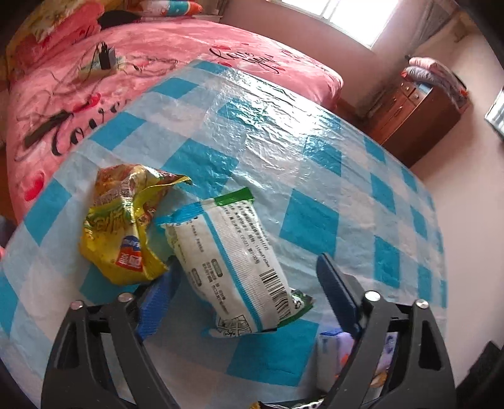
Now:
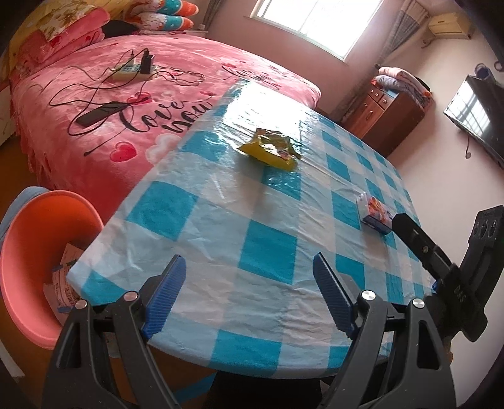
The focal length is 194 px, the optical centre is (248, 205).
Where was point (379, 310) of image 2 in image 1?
on the gripper
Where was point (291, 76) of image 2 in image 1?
[307, 61]
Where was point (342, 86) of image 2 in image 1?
[369, 77]
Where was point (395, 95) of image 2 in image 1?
[428, 90]
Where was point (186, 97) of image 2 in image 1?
[134, 94]
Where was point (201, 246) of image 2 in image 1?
out of view
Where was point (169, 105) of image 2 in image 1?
[109, 108]
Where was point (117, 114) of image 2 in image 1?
[55, 129]
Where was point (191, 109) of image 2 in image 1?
hidden
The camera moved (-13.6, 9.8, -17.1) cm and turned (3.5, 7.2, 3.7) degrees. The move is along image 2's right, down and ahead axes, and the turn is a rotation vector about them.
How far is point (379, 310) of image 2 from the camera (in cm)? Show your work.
In image 1: it moves with the camera, so can't triangulate
Depth by eye ~ 5.7 cm
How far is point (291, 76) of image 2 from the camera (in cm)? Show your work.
In image 1: (307, 61)
Lens distortion: too large to triangulate
Depth by eye ~ 118.3 cm
